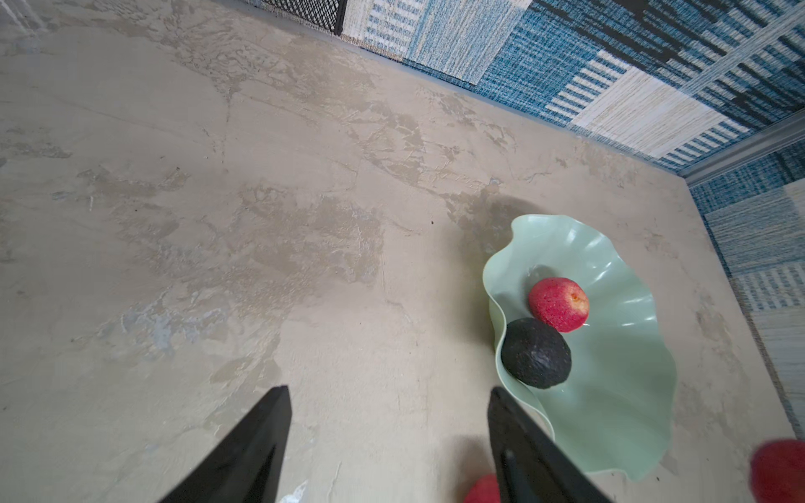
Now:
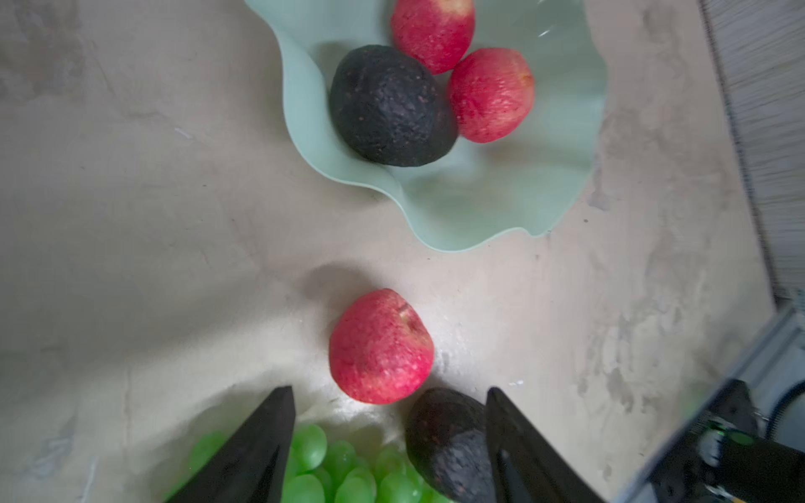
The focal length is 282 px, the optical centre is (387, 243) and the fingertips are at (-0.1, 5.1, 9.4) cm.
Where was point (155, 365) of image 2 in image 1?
[355, 466]
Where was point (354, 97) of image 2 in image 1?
[524, 347]
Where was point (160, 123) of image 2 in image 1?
[399, 310]
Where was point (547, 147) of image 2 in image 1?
[629, 405]
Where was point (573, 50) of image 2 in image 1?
[645, 343]
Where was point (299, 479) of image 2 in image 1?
out of view
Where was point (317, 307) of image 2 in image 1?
[451, 467]
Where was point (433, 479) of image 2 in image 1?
out of view
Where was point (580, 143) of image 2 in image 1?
[655, 415]
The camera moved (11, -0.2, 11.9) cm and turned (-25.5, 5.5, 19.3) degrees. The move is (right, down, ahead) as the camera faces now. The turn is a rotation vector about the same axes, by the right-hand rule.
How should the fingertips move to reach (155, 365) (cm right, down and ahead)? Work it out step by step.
In image 1: (355, 466)
Lens distortion: small
Corrected for the turn = (355, 466) rotated by (25.5, -5.5, -19.3) degrees = (379, 312)
Shift in x = 379 − 155 = 224 px
Pixels from centre = 379 − 387 = -8 px
Depth = (focal length × move right − pixels from centre × move ahead) ÷ shift = (282 × 11 − (-8) × 11.9) ÷ 224 = (3102 − (-95.2)) ÷ 224 = 3197.2 ÷ 224 = 14.3 cm
Right of the camera ≈ -11.8 cm
Down from the camera ≈ 5.8 cm
From the fingertips = (right, down, depth) − fingertips = (-11.8, 5.8, 14.3) − (-0.1, 5.1, 9.4) = (-11.7, 0.7, 4.9) cm
Between the fingers? no
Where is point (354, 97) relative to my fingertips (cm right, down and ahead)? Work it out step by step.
In image 1: (524, 347)
Lens distortion: small
Corrected for the turn = (524, 347) rotated by (25.5, -5.5, -19.3) degrees = (493, 175)
Shift in x = 493 − 354 = 139 px
Pixels from centre = 493 − 387 = 106 px
Depth = (focal length × move right − pixels from centre × move ahead) ÷ shift = (282 × 11 − 106 × 11.9) ÷ 139 = (3102 − 1261.4) ÷ 139 = 1840.6 ÷ 139 = 13.2 cm
Right of the camera ≈ -1.5 cm
Down from the camera ≈ -6.4 cm
From the fingertips = (right, down, depth) − fingertips = (-1.5, -6.4, 13.2) − (-0.1, 5.1, 9.4) = (-1.4, -11.5, 3.8) cm
Between the fingers? no
